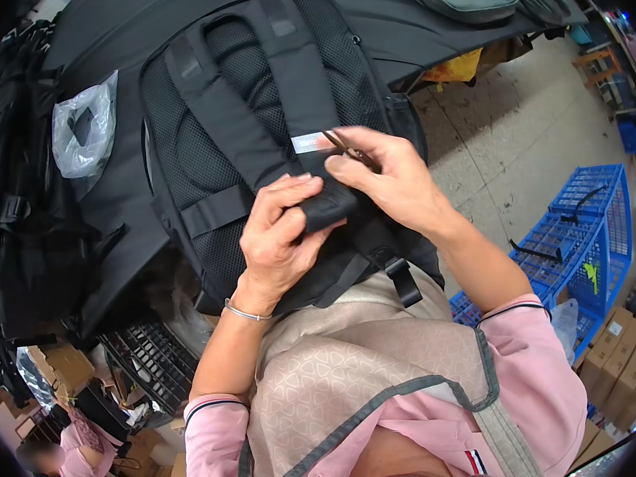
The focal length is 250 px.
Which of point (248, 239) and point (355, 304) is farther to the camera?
point (355, 304)

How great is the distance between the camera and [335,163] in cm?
21.1

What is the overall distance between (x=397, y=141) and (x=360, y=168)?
4.2cm

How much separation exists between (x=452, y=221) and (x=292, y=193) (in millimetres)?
146

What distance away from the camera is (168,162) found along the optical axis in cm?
25.2

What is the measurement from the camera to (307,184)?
0.217 m

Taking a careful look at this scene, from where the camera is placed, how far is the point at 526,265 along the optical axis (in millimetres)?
962

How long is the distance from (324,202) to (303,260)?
0.063 meters

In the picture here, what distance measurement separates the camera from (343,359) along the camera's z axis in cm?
19.9

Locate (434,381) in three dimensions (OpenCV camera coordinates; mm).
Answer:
(88, 109, 148)

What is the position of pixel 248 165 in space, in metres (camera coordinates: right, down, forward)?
(-0.076, -0.081, 0.254)

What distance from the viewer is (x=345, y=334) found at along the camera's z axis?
0.933ft

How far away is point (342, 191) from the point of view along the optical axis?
0.721 feet

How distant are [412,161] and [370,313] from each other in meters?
0.217

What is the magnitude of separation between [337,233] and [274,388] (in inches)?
7.90

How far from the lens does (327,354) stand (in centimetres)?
20.9

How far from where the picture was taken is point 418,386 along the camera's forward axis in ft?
0.492

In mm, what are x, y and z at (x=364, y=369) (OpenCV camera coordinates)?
(40, 113, 186)

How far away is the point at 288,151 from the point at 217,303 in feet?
0.700
